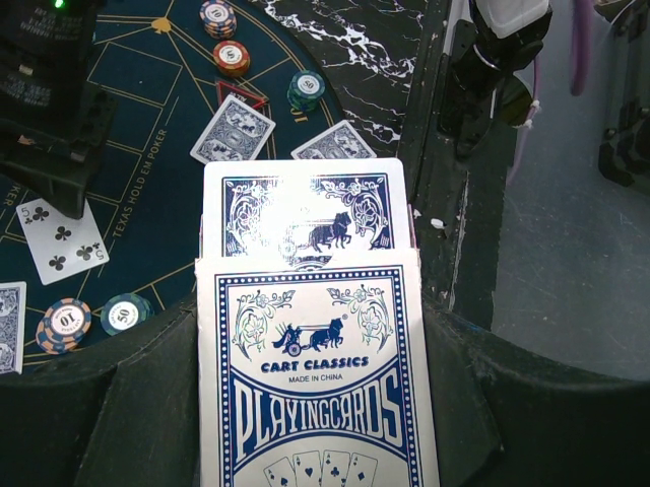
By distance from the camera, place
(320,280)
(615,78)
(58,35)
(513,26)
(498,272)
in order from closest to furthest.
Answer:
1. (320,280)
2. (58,35)
3. (513,26)
4. (498,272)
5. (615,78)

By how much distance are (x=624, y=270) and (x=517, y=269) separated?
0.549 ft

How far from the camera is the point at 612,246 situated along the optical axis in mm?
539

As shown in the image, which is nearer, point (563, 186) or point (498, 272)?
point (498, 272)

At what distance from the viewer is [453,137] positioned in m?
0.53

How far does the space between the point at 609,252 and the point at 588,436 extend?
2.069 feet

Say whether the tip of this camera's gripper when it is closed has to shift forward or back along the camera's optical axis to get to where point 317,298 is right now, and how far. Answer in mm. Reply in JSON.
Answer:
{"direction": "back", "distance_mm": 36}

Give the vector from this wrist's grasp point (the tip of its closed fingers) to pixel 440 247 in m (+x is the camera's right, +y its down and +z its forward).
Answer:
(0.152, -0.018, 0.336)

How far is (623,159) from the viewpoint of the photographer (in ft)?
1.77

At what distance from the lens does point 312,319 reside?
0.11 meters

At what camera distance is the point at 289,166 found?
126 mm

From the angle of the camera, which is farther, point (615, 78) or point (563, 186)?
point (615, 78)

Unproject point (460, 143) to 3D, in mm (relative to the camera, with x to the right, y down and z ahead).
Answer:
(189, -137, 523)

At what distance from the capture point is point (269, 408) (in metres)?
0.11

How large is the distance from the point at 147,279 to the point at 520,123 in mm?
532

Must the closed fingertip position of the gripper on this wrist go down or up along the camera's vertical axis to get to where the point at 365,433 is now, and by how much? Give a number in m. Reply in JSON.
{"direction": "down", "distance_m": 0.032}

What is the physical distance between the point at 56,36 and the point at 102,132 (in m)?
0.09

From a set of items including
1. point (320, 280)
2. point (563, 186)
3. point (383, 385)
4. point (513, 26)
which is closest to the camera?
point (383, 385)

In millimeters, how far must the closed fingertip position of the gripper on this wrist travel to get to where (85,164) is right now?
262

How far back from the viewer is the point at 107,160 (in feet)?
1.39

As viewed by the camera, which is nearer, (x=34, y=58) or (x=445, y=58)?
(x=34, y=58)

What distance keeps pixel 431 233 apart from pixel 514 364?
0.43m

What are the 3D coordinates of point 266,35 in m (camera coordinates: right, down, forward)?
(-0.066, -0.273, 0.508)

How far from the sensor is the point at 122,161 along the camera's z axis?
428mm

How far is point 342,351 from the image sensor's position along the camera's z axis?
0.362 ft

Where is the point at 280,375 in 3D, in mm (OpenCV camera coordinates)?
(-10, 35, 108)

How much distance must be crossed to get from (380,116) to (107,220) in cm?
34.9
